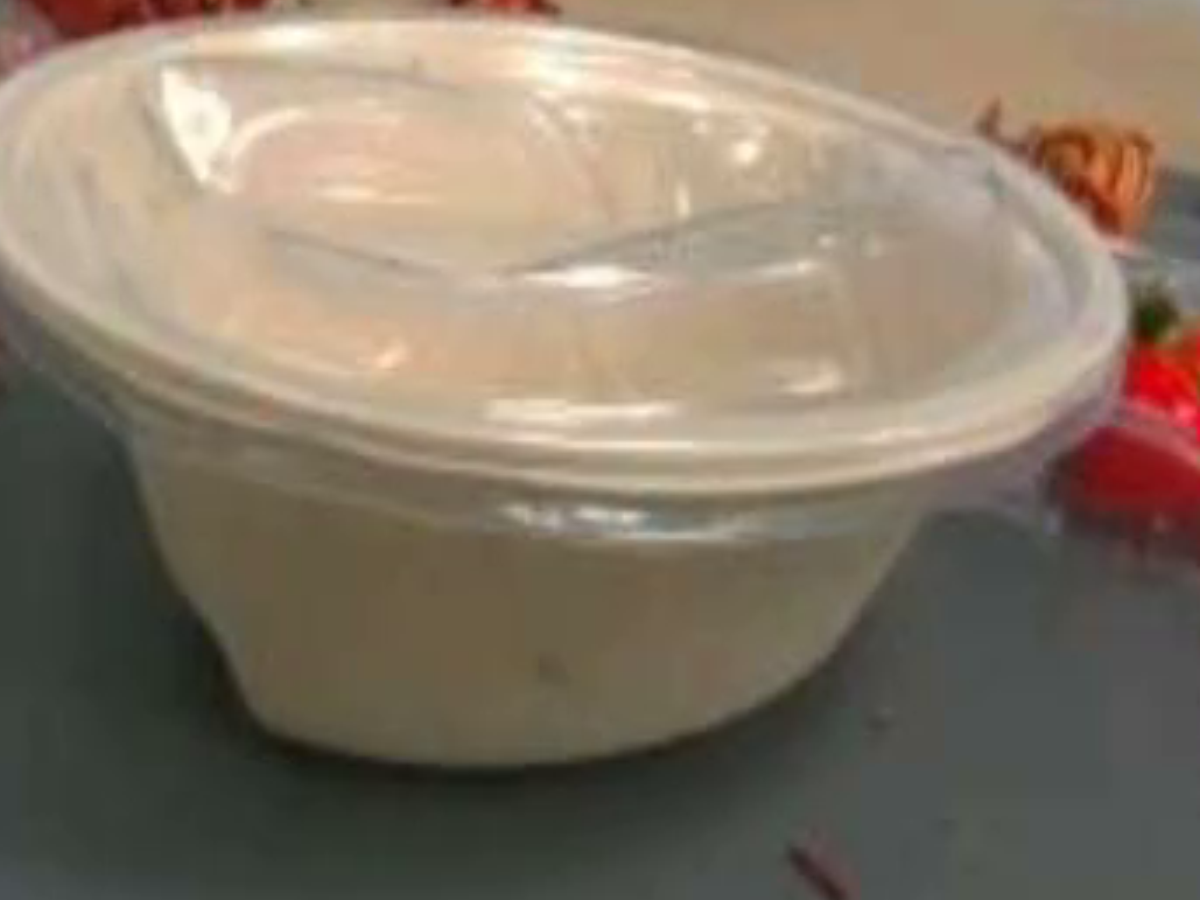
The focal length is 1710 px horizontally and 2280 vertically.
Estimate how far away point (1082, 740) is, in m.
0.321
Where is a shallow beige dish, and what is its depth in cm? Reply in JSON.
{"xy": [537, 369], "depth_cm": 23.6}
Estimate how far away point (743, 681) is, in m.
0.285
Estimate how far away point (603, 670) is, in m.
0.265
